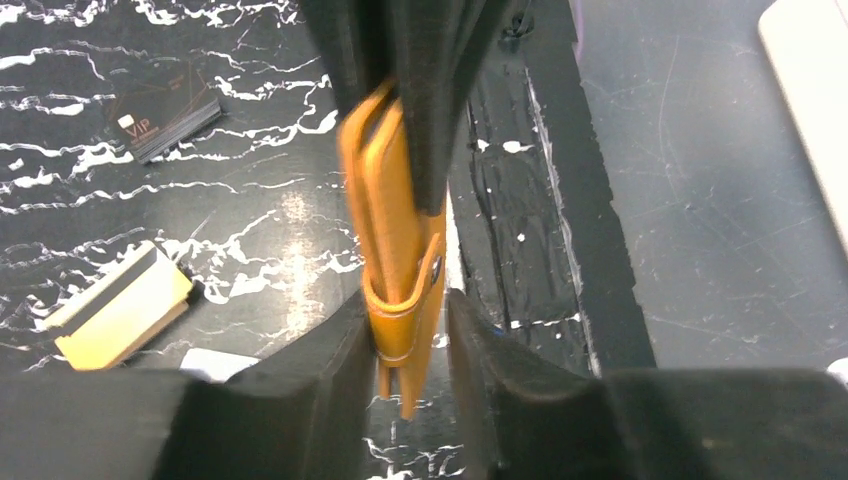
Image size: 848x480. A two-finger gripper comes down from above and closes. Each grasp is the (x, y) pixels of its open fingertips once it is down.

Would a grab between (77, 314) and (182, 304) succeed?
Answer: No

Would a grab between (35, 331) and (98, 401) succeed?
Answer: No

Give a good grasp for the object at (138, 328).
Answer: [[102, 272], [160, 347]]

